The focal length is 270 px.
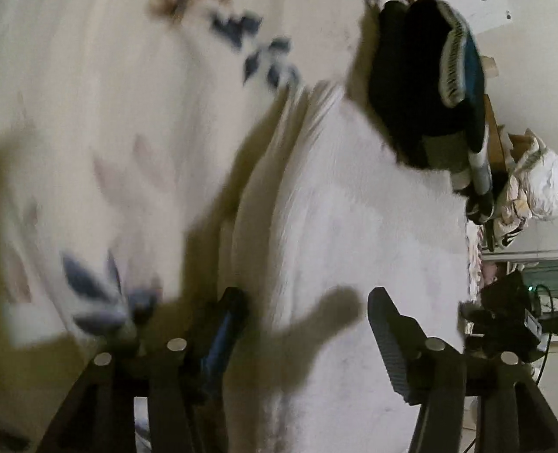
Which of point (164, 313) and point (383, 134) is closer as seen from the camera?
point (164, 313)

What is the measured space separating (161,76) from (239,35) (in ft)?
0.199

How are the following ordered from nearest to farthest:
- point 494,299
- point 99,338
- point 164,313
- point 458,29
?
point 99,338
point 164,313
point 458,29
point 494,299

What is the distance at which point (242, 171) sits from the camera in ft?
0.426

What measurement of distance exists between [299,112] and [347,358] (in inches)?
5.49

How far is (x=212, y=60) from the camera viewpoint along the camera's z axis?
11.7cm

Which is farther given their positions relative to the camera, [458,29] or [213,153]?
[458,29]

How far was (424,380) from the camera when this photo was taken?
63mm

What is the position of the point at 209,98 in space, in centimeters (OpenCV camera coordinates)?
(-3.5, -6.2, 11.7)

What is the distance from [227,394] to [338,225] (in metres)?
0.103

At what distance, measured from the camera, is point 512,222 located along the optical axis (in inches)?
46.55

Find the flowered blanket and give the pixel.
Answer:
(84,100)

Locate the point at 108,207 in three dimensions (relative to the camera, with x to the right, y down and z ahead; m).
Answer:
(-0.065, -0.007, 0.086)

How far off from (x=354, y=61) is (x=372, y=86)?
31mm

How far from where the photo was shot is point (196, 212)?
0.370 feet

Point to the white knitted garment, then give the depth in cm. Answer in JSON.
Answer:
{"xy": [345, 231], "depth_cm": 14.3}

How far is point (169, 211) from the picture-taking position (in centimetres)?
10.4

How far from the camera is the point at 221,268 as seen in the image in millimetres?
118

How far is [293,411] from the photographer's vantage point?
0.097 m
